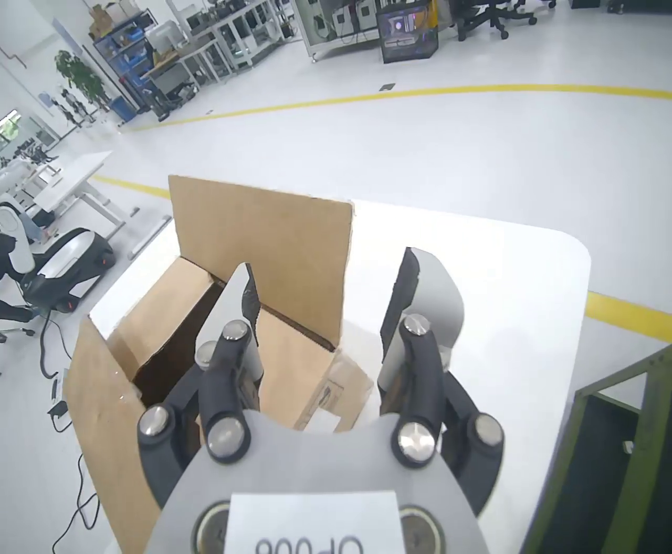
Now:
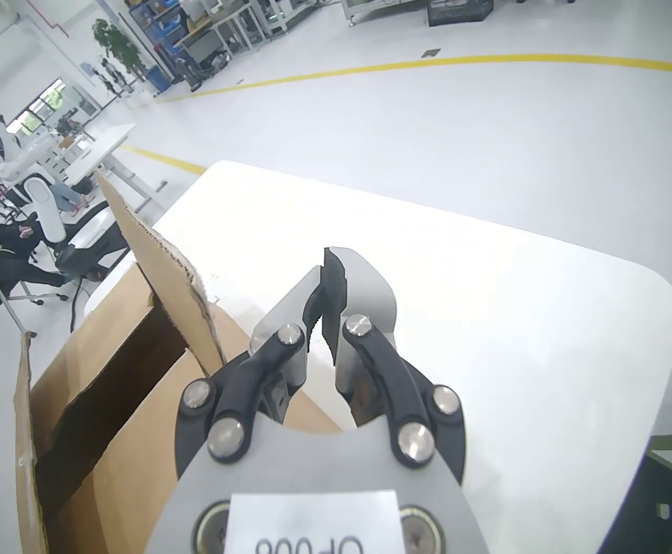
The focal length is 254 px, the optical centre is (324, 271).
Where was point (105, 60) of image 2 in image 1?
[65, 90]
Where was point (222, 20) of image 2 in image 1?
[189, 54]
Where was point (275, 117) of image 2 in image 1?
[248, 144]
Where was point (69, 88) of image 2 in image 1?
[25, 118]
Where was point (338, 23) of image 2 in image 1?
[301, 60]
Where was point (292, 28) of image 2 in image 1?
[257, 63]
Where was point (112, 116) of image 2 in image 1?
[72, 146]
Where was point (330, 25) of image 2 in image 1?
[293, 61]
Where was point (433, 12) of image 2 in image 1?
[387, 51]
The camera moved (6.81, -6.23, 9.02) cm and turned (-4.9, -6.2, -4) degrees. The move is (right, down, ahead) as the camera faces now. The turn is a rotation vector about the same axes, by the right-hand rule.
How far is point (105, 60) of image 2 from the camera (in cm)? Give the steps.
Same point in image 1: (65, 90)
Lens distortion: too large to triangulate
Depth by eye: about 462.8 cm
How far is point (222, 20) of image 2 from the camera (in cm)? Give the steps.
Same point in image 1: (189, 54)
Lens distortion: too large to triangulate
Depth by eye: about 366.2 cm
